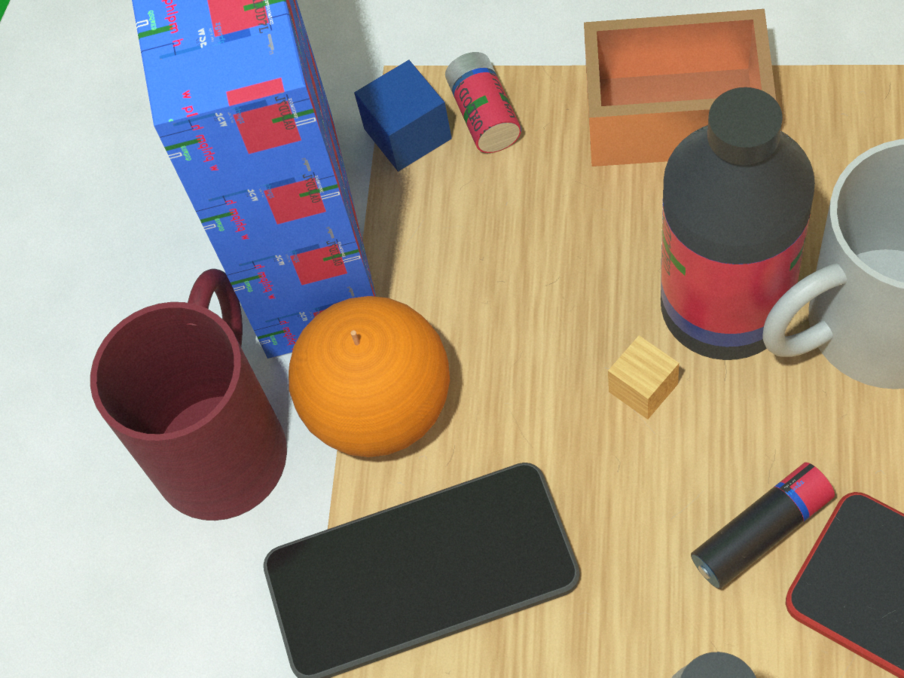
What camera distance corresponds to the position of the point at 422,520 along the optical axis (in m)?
0.732

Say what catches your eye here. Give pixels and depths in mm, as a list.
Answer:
- block [403, 115]: 806 mm
- battery [483, 102]: 816 mm

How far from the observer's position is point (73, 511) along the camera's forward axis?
2.504 feet

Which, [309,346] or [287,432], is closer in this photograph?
[309,346]

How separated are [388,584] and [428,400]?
3.48 inches

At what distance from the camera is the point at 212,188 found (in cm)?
65.0

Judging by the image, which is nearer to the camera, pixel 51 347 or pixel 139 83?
pixel 51 347

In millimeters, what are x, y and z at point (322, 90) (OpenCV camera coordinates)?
(-68, -130, 806)

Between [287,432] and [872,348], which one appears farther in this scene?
[287,432]

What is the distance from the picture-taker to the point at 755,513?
2.306 feet

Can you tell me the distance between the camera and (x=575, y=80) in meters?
0.847

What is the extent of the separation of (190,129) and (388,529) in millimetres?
224

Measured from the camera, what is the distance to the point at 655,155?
0.812 metres

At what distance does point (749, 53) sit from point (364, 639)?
14.60 inches

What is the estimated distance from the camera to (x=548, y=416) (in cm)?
75.8

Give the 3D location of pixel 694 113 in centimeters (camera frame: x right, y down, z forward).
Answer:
(12.3, -11.4, 77.8)

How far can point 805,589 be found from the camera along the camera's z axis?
697 millimetres

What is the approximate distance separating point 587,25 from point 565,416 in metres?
0.209
